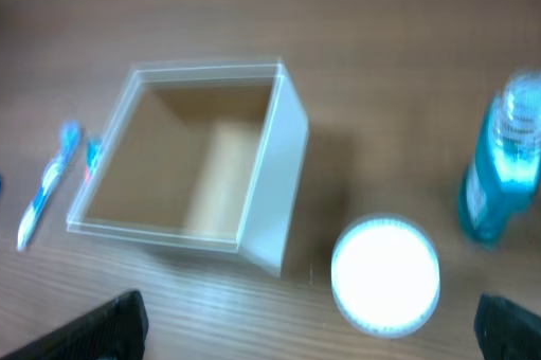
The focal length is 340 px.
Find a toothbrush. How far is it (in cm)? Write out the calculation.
Position in the image: (70, 131)
Edge pixels: (19, 251), (75, 122)
Span in the image = sqrt((75 - 19)^2 + (251 - 122)^2) = 141 px
Actual span ≈ 20.1 cm
Depth = focal length * actual span / span in the image = 340 * 20.1 / 141 = 48.5 cm
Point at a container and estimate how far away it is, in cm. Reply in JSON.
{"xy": [190, 187], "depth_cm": 43.3}
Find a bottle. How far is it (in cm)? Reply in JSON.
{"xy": [524, 115], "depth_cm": 19.3}
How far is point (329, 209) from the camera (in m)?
0.379
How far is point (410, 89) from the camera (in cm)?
42.2
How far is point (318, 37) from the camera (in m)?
0.496
